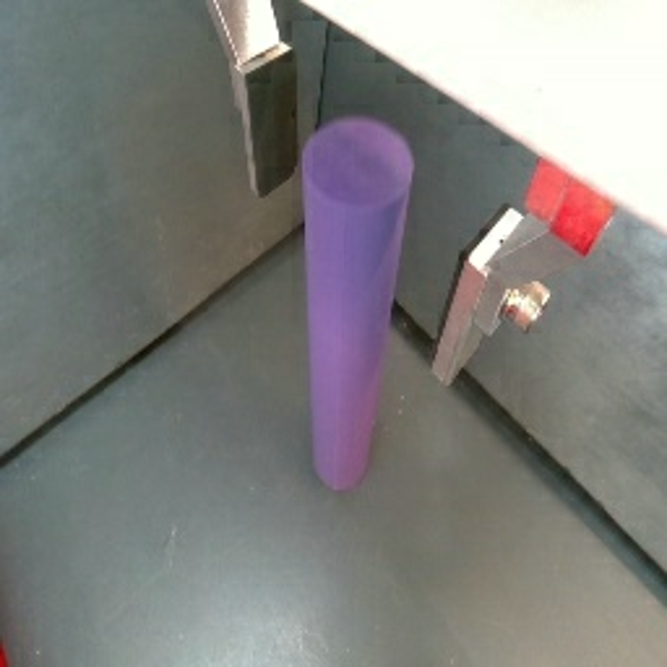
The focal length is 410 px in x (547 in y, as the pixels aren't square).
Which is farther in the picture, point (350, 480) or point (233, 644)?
point (350, 480)

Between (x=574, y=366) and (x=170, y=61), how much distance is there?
0.919 feet

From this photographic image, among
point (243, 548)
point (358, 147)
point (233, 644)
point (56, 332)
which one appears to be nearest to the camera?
point (358, 147)

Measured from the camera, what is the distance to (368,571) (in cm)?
20.9

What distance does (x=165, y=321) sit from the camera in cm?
26.7

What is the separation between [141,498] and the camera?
22.5 centimetres

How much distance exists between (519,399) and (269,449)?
0.147m

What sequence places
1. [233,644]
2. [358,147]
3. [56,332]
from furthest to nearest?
[56,332]
[233,644]
[358,147]

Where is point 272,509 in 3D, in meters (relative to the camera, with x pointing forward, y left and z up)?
(0.224, 0.029, -0.071)

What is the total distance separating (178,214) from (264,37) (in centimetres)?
16.4

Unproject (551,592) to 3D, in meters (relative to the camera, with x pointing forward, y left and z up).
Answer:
(0.205, -0.115, -0.098)

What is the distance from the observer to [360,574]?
0.684 ft

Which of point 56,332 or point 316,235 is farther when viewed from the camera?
point 56,332

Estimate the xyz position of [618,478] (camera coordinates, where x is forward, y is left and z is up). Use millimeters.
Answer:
(210, -152, -55)

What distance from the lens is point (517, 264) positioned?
100mm

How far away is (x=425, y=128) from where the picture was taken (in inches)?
10.53

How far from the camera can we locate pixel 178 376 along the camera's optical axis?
10.30 inches

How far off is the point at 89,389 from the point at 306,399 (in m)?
0.137

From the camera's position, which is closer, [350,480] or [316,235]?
[316,235]

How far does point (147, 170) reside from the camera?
0.844ft

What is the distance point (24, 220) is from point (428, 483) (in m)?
0.253

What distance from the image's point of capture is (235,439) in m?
0.242

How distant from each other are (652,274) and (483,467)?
0.114m
